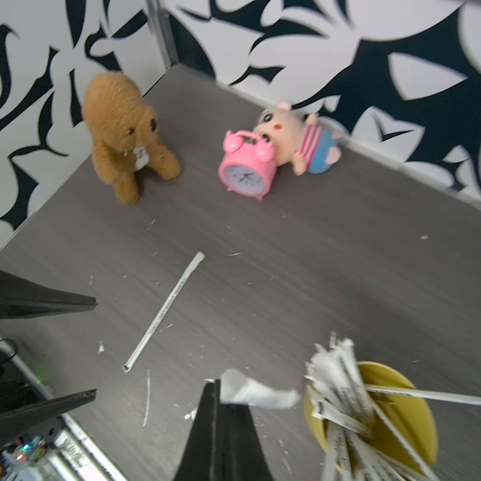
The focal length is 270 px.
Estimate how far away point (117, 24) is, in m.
0.598
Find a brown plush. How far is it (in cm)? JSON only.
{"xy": [118, 116], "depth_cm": 42.2}
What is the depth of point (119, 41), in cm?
61.8
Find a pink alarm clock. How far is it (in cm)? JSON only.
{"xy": [247, 169], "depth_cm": 49.6}
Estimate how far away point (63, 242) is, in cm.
57.2
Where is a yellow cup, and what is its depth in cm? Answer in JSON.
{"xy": [407, 409], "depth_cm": 31.4}
